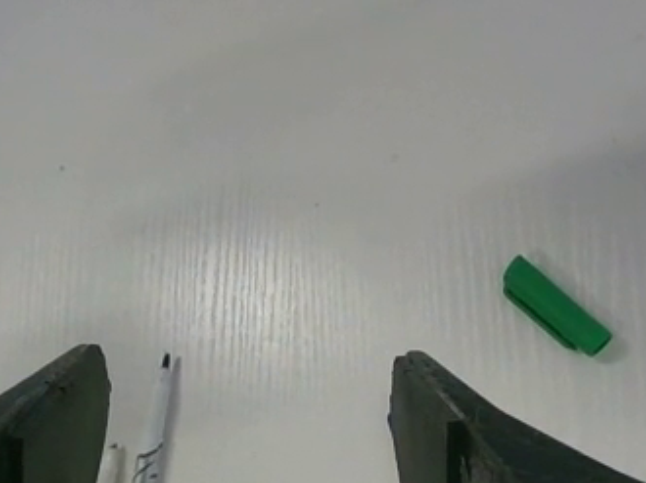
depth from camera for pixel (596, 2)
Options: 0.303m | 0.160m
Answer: 0.303m
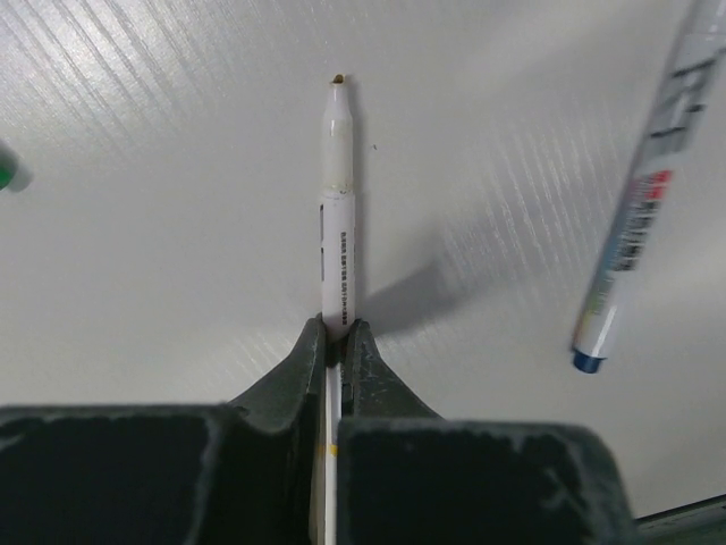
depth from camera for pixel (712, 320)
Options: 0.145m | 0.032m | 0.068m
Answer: 0.145m
